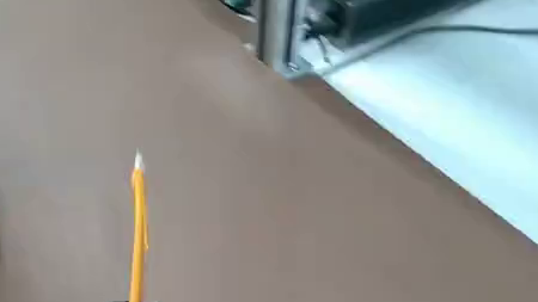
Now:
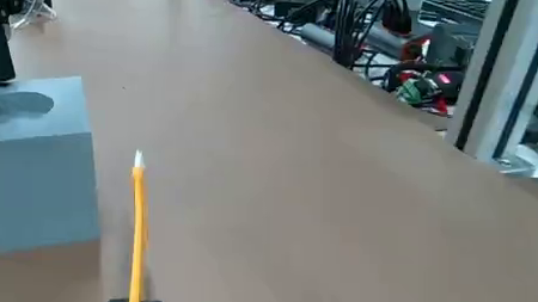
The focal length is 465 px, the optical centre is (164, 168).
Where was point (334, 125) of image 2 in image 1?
[169, 52]
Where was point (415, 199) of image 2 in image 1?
[225, 119]
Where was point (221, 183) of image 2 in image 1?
[80, 141]
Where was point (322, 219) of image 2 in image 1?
[156, 156]
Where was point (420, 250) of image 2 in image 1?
[223, 166]
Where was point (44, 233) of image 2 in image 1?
out of view
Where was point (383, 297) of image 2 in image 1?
[194, 214]
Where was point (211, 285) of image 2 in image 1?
[80, 237]
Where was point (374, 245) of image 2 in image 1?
[192, 170]
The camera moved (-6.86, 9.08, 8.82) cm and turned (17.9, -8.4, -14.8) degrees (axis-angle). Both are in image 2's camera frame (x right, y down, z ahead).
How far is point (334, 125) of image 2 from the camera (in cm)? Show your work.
Match in image 1: (169, 52)
Lens distortion: small
Corrected for the turn = (169, 52) rotated by (-17.9, 8.4, 14.8) degrees = (247, 212)
Disparity in x = 247 - 334 = -87 px
Pixels from centre = 247 - 164 = 83 px
Depth = (focal length * move right - pixels from centre * move ahead) / disparity = (465 * (-6.86) - 83 * 8.82) / (-87) = (-3189.9 - 732.06) / (-87) = -3921.96 / (-87) = 45.1 cm
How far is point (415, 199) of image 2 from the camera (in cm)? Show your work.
Match in image 1: (225, 119)
Lens distortion: small
Corrected for the turn = (225, 119) rotated by (-17.9, 8.4, 14.8) degrees = (290, 293)
Disparity in x = 290 - 415 = -125 px
Pixels from centre = 290 - 164 = 126 px
Depth = (focal length * move right - pixels from centre * move ahead) / disparity = (465 * (-6.86) - 126 * 8.82) / (-125) = (-3189.9 - 1111.32) / (-125) = -4301.22 / (-125) = 34.4 cm
